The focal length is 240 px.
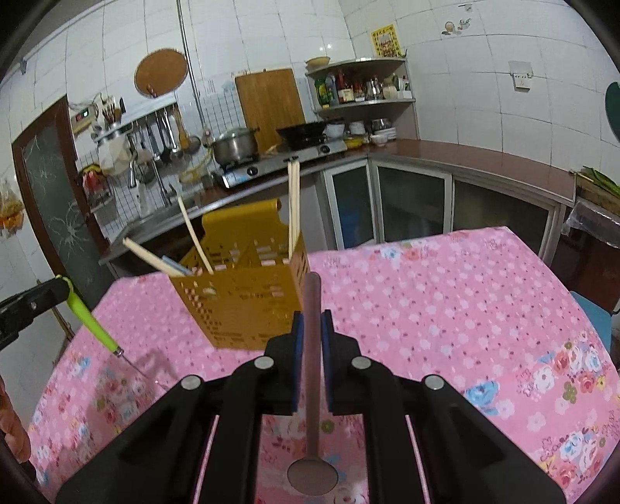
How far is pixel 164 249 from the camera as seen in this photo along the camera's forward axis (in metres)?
1.014

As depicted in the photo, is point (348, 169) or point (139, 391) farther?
point (348, 169)

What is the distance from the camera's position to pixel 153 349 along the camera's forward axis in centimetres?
31.1

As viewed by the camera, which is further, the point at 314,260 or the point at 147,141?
the point at 147,141

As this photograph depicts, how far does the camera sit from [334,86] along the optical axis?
140.3cm

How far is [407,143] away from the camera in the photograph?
1.378 m

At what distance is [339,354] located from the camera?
0.089 meters

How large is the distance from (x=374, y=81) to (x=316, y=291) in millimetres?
1706

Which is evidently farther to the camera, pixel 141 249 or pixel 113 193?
pixel 113 193

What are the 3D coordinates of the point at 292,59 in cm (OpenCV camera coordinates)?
(-13.4, -144.6, 132.5)

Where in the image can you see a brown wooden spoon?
(312, 349)

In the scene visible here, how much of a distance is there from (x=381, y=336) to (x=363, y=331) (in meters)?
0.025

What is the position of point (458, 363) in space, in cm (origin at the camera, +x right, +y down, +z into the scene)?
(16.7, 12.2, 21.2)

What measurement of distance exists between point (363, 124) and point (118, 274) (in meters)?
1.880

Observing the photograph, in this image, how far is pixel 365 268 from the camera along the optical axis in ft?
1.295

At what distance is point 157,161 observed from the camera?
1.134 metres

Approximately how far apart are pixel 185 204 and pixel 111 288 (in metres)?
0.742

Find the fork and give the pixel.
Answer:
[93, 322]

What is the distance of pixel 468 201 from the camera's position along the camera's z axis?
2.806 ft
